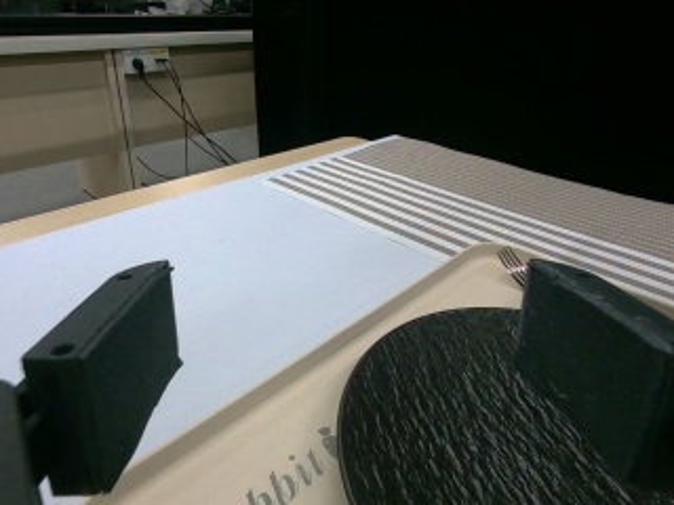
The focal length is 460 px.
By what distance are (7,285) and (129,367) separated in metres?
0.337

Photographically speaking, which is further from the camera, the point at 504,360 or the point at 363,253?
the point at 363,253

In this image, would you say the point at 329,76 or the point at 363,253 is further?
the point at 329,76

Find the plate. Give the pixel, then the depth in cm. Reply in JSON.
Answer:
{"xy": [453, 411], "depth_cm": 22.8}

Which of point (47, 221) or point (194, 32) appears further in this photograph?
point (194, 32)

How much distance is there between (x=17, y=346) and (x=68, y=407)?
0.893 ft

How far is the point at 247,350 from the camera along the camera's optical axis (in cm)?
29.0

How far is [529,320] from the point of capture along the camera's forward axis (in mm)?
101

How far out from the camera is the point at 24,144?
122.4 centimetres

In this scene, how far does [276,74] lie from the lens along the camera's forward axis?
1251mm

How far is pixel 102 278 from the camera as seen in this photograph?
13.62 inches

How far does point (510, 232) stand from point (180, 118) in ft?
4.677

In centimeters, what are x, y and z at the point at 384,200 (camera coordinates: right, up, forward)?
(5.2, 5.8, 51.5)

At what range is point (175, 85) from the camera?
153.8cm

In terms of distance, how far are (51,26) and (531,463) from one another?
4.922 ft

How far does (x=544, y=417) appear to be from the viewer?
228 millimetres

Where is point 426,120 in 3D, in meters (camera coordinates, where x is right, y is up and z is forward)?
(0.189, 0.280, 0.984)

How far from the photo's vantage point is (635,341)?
0.244 feet
